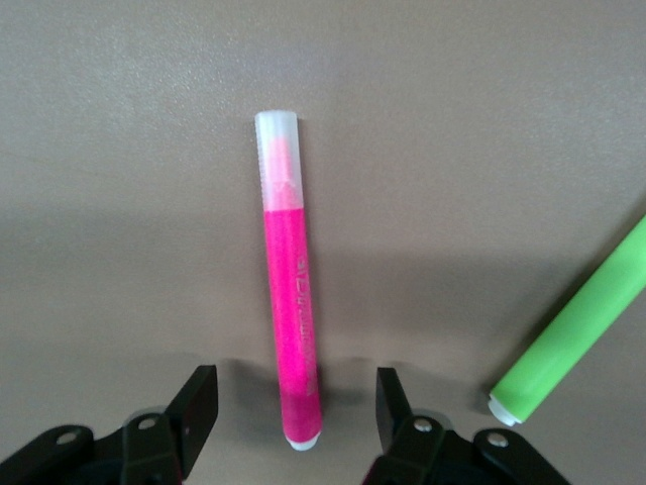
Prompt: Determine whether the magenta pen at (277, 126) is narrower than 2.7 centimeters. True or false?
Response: True

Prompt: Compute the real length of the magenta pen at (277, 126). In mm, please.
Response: 131

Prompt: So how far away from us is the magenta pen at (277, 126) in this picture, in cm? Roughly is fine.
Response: 14

